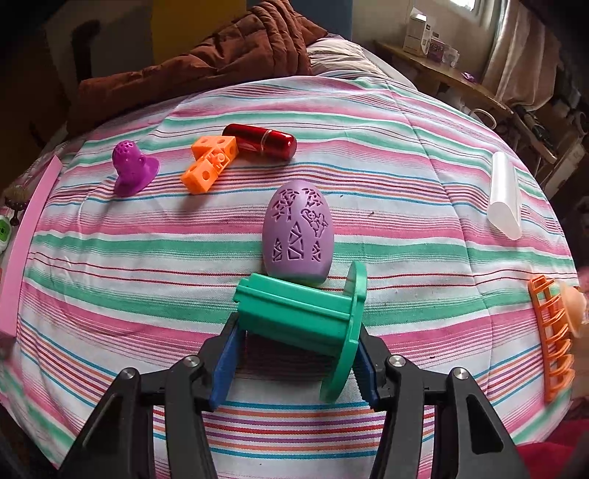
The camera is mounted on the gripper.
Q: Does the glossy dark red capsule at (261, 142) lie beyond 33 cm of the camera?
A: No.
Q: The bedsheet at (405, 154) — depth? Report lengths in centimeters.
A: Roughly 20.2 cm.
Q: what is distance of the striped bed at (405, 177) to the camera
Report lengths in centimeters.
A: Roughly 18.6 cm.
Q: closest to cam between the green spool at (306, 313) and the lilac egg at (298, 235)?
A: The green spool.
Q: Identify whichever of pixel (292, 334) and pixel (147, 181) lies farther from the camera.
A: Pixel (147, 181).
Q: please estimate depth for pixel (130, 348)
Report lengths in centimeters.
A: Roughly 11.1 cm.
